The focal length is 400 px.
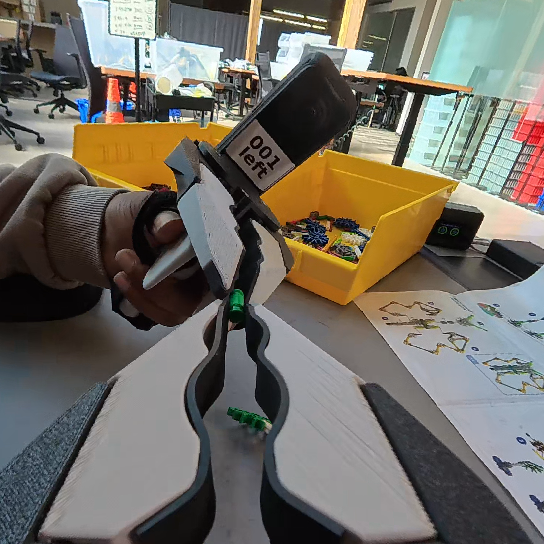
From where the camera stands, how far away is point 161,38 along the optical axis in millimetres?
2704

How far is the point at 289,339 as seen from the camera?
0.112m

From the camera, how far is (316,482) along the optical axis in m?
0.067

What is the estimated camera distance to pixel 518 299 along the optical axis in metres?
0.504

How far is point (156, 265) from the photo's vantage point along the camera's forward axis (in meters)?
0.210

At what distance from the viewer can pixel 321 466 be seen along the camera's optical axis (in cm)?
7.1

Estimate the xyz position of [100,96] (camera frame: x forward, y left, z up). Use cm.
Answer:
(296.6, 120.4, 115.5)

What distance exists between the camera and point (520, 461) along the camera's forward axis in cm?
26.9

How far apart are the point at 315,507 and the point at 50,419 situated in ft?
0.765

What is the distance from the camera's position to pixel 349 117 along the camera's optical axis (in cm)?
26.6

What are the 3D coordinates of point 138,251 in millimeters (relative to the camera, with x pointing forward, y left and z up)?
(265, 89, 10)

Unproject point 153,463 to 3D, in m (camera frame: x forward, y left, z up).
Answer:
(0.068, 0.023, -0.037)

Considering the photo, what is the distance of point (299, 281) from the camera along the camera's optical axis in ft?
1.498

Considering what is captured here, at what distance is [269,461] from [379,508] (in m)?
0.021
